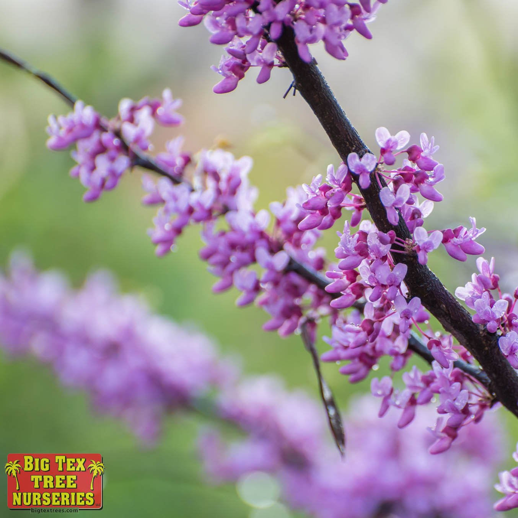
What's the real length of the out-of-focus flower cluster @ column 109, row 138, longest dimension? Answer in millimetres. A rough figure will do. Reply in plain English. around 40 mm
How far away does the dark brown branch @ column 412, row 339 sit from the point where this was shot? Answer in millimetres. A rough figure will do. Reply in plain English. Approximately 215 mm.
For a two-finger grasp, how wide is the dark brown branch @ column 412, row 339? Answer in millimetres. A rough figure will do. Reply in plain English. About 5 mm across.
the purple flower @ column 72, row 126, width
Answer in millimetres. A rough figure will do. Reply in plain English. Roughly 9 mm.
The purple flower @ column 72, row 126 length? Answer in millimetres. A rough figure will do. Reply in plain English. I'd put the purple flower @ column 72, row 126 at 17 mm.
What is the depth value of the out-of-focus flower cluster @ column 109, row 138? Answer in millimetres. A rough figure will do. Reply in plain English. The depth is 239 mm.
